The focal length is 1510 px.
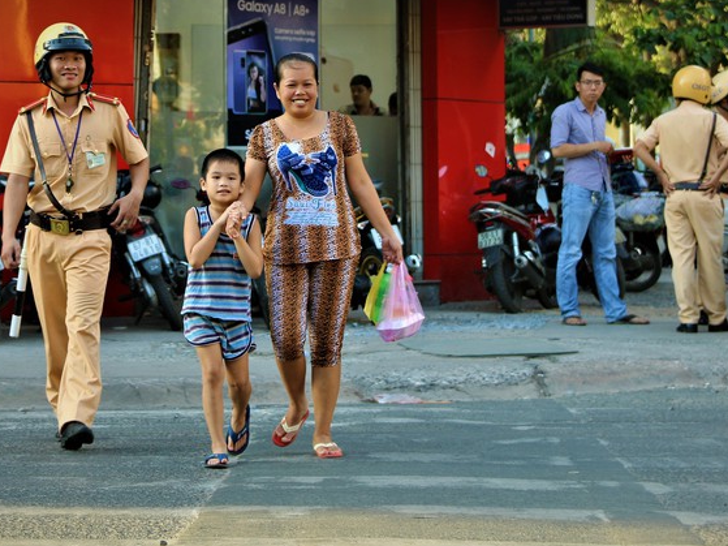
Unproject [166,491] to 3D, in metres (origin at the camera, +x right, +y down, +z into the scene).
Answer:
(-0.78, 0.86, 5.98)

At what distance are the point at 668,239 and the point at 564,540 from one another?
628cm

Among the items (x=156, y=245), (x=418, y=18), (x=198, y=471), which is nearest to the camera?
(x=198, y=471)

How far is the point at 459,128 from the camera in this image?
13555 millimetres

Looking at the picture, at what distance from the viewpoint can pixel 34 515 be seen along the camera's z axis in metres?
5.54

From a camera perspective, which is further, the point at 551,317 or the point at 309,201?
the point at 551,317

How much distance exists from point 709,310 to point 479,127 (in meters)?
3.41

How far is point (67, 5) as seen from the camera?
11.8 meters

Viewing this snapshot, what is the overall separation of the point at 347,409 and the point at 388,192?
5414 millimetres

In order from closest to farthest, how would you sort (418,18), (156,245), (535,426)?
(535,426), (156,245), (418,18)

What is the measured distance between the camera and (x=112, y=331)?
11550 millimetres

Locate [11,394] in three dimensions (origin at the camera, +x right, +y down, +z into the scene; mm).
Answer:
(-2019, 693, 8660)

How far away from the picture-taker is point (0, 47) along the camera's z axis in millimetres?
11633

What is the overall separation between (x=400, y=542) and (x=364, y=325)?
7076mm

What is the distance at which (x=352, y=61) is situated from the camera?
1340 cm

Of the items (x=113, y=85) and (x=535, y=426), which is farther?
(x=113, y=85)

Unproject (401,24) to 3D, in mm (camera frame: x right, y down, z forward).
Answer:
(337, -2221, 13492)

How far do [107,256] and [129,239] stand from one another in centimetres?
375

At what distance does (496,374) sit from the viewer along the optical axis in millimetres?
9240

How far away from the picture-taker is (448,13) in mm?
13490

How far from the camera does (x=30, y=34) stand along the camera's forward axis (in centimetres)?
1173

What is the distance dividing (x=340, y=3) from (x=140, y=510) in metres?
8.39

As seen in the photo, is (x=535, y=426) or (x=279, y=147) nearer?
(x=279, y=147)
